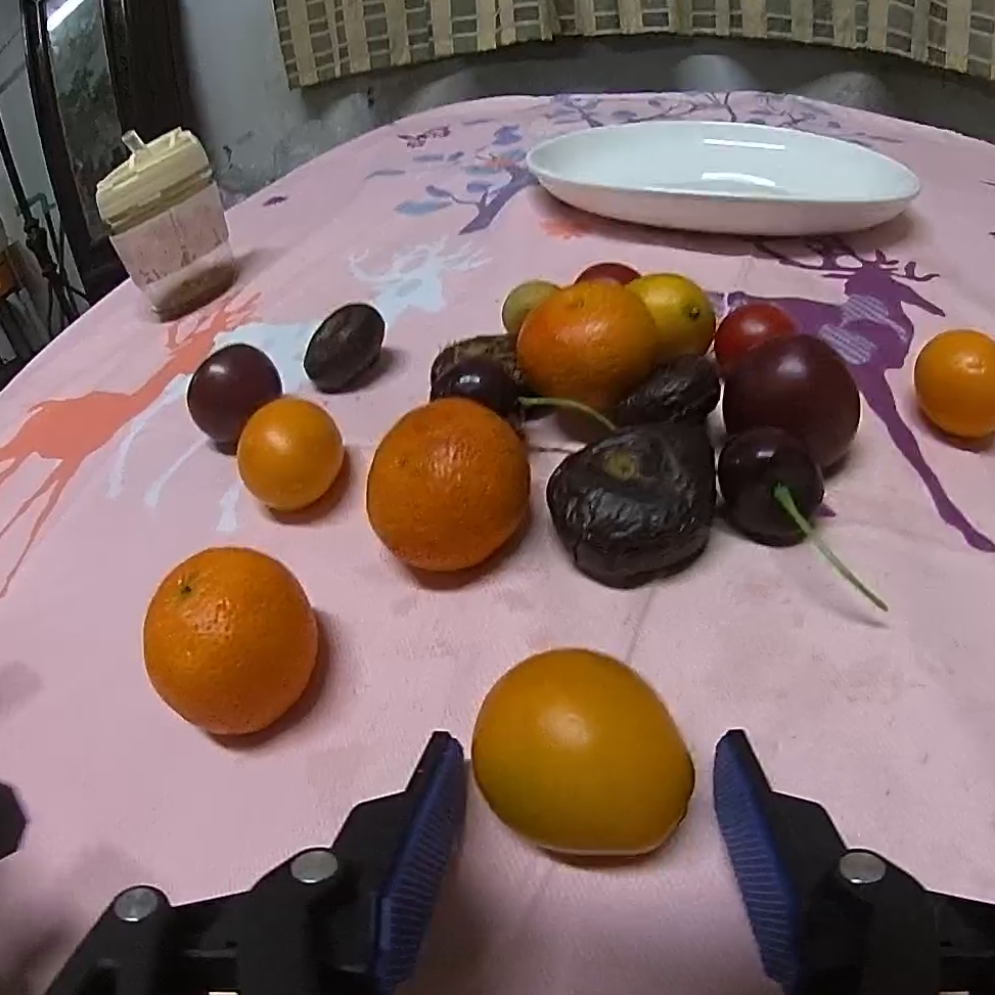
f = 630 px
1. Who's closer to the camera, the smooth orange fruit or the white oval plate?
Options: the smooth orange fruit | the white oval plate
the smooth orange fruit
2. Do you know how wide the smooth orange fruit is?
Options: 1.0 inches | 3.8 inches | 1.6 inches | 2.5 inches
1.6 inches
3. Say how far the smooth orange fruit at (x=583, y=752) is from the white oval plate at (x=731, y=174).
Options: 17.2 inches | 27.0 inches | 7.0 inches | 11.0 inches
17.2 inches
